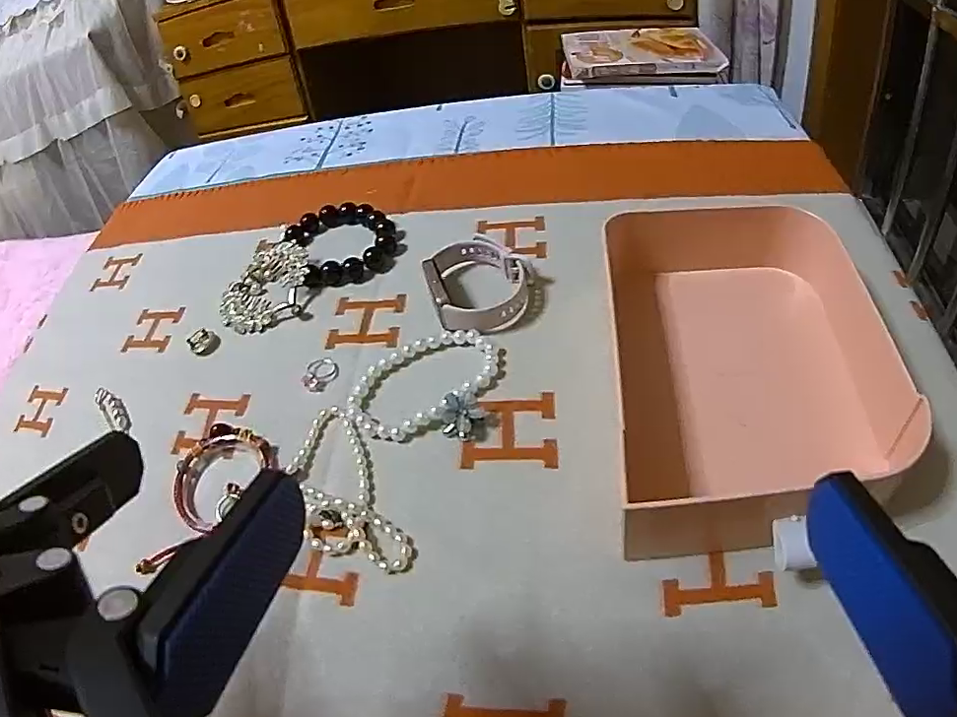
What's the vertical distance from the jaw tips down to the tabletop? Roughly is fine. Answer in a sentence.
I'd estimate 0.12 metres.
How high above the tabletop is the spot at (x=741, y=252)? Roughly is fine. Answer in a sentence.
It's 0.02 metres up.
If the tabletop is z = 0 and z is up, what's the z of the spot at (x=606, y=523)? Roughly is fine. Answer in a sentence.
Its height is 0.00 metres.
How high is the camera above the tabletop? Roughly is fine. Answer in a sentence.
The camera is at 0.24 metres.
